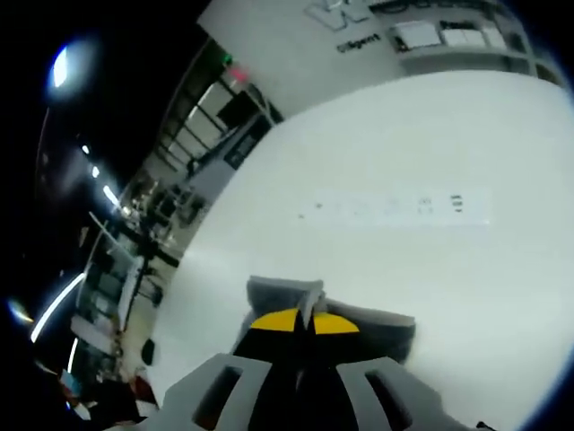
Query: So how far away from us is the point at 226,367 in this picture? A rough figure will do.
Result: Approximately 5 centimetres.
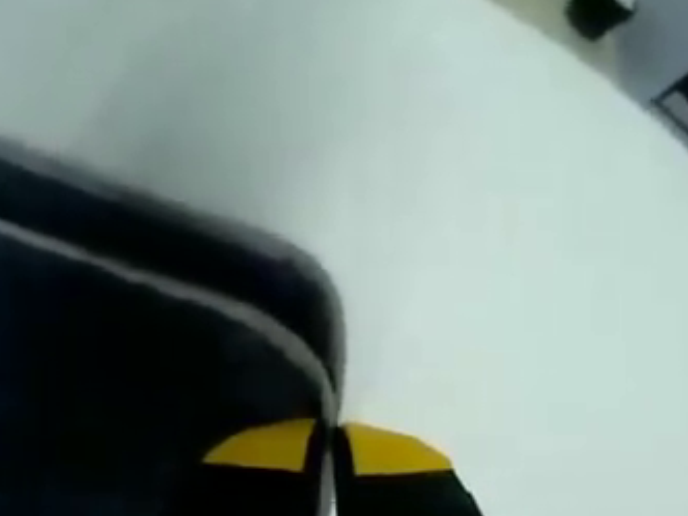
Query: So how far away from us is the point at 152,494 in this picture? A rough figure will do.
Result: Approximately 11 centimetres.
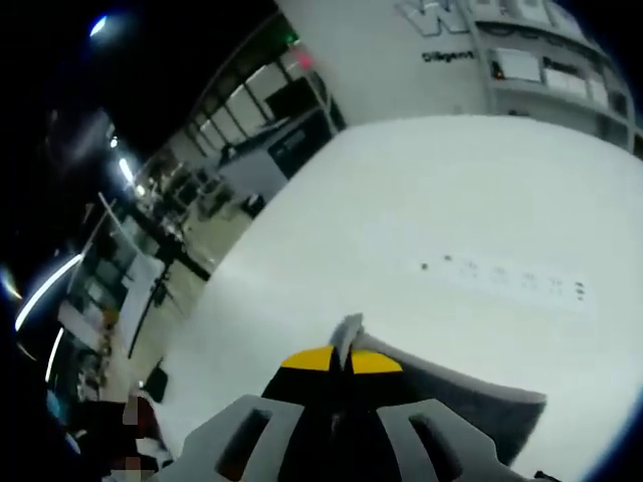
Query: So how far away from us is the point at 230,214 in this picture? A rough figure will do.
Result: Approximately 275 centimetres.
